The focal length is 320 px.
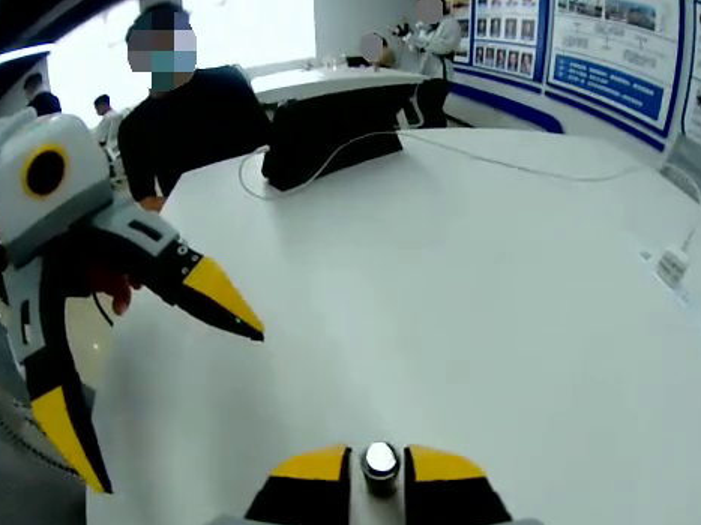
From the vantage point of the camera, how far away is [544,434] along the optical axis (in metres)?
0.140

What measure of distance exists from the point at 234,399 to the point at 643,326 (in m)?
0.338

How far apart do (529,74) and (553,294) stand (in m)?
2.892

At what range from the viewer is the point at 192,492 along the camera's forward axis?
12.9 cm

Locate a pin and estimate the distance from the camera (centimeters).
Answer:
(380, 464), 9.5 centimeters

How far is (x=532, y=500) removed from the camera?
111 mm

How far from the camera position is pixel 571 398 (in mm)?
154

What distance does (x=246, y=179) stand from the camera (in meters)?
0.460

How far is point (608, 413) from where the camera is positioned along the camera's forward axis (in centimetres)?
13.8

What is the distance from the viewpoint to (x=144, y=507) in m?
0.116

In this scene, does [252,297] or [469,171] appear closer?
[252,297]

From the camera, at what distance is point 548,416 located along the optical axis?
0.148 meters

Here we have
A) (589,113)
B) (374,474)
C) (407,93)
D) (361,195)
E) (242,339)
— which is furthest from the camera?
(589,113)

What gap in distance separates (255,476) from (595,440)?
0.675 feet

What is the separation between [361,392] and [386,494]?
2.60 inches

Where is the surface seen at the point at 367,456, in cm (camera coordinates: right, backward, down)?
(0.5, -9.9, 7.0)

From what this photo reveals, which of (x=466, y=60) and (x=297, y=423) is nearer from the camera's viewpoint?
(x=297, y=423)

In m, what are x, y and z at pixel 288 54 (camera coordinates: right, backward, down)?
(-0.842, -3.397, -2.701)
